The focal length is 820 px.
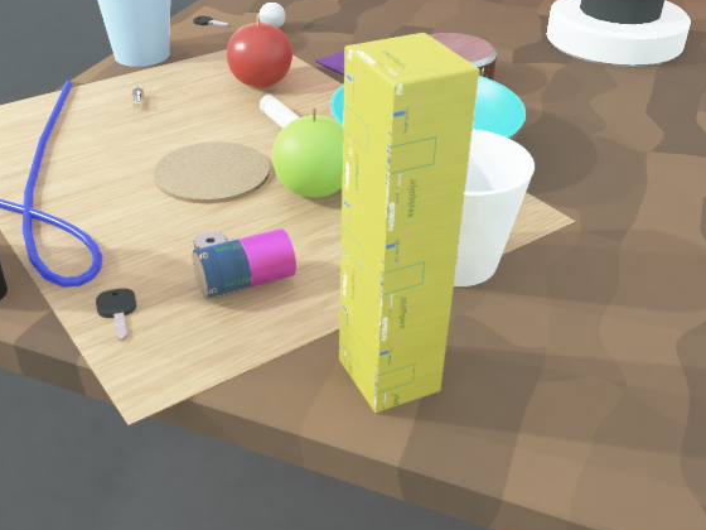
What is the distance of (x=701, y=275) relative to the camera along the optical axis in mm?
565

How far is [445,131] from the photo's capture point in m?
0.364

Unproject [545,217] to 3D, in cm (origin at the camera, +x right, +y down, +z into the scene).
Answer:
(14.3, -3.5, 61.8)

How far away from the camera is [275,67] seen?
765 millimetres

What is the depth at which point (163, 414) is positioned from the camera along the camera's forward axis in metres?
0.476

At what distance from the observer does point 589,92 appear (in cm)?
79.9

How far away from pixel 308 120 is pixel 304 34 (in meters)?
0.339

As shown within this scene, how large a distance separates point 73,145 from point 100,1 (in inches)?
7.52

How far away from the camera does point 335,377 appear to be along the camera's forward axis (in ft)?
1.559

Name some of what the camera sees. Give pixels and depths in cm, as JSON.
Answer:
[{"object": "battery", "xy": [243, 263], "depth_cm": 51.8}, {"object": "coaster", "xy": [211, 172], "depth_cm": 65.4}]

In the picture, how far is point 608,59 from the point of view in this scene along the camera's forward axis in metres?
0.847

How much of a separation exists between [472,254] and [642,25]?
1.499ft

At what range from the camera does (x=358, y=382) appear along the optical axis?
1.527 feet

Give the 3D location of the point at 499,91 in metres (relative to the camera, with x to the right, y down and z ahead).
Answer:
(0.127, -0.150, 0.715)
